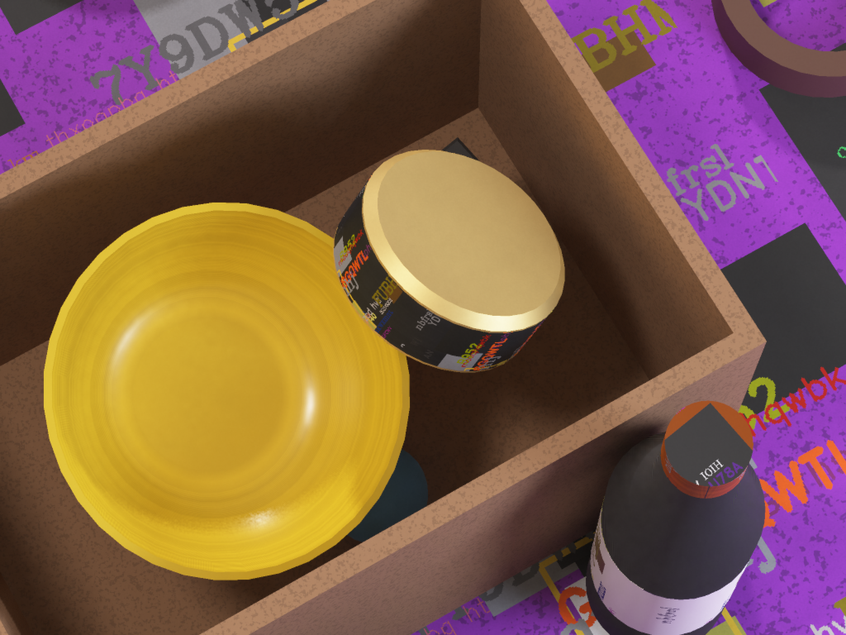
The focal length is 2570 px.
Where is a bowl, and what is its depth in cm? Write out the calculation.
Position in the image: (222, 393)
Opposite edges: (121, 234), (320, 554)
Apparent size = sqrt((320 - 121)^2 + (554 - 234)^2) = 377 px
Actual size ≈ 14.1 cm
Distance = focal length * actual size / apparent size = 2570 * 14.1 / 377 = 96.1 cm
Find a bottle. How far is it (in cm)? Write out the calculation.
Position in the image: (677, 526)
Opposite edges: (603, 503), (757, 541)
Apparent size = sqrt((757 - 603)^2 + (541 - 503)^2) = 159 px
Actual size ≈ 5.8 cm
Distance = focal length * actual size / apparent size = 2570 * 5.8 / 159 = 93.7 cm
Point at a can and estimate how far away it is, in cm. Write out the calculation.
Position in the image: (448, 260)
Opposite edges: (361, 189), (534, 331)
Apparent size = sqrt((534 - 361)^2 + (331 - 189)^2) = 224 px
Actual size ≈ 8.3 cm
Distance = focal length * actual size / apparent size = 2570 * 8.3 / 224 = 95.2 cm
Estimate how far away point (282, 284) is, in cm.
99.5
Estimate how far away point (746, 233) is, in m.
1.136
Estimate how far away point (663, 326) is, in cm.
103.9
